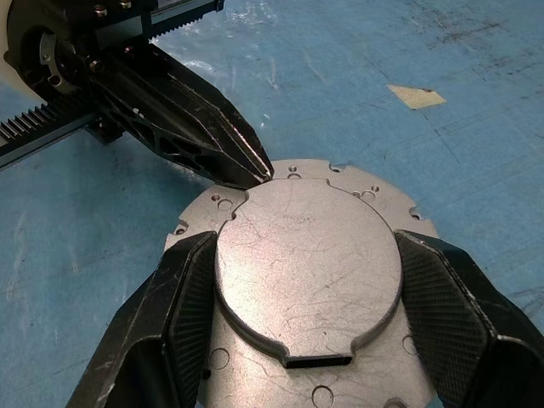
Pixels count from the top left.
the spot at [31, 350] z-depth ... 12.7 centimeters
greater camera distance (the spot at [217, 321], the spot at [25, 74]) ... the spot at [25, 74]
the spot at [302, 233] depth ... 9.8 centimeters
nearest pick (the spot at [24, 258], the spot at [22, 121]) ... the spot at [22, 121]
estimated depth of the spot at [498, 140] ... 18.1 centimeters
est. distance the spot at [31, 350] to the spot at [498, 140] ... 24.0 centimeters
